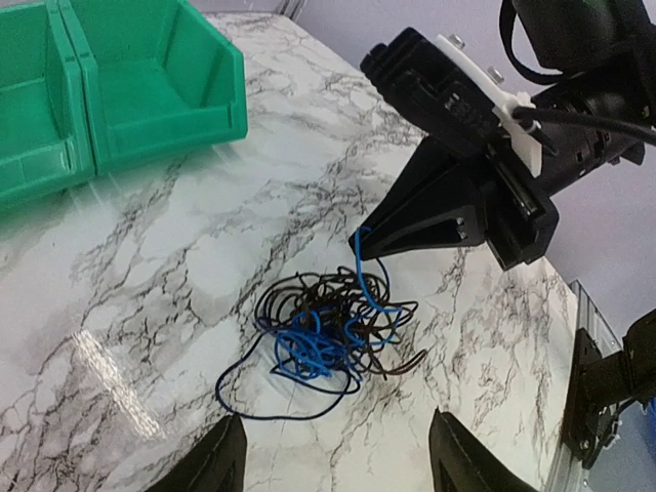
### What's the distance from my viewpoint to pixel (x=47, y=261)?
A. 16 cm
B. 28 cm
A

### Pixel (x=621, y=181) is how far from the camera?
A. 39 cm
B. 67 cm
A

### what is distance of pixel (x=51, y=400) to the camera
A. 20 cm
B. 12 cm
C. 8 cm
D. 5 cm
B

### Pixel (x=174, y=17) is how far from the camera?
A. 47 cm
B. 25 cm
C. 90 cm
B

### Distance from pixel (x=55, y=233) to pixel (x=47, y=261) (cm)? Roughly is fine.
2 cm

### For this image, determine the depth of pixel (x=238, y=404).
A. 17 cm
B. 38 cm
A

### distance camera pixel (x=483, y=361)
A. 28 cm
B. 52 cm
A

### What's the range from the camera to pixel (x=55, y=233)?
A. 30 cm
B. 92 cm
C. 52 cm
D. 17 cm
D

